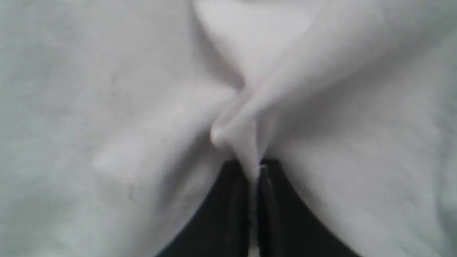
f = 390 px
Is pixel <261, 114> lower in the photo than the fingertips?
no
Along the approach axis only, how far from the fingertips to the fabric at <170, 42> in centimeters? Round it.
2 centimetres
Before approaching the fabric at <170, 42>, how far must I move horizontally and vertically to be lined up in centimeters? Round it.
3 centimetres to the left, 4 centimetres up
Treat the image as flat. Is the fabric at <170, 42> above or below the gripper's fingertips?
above
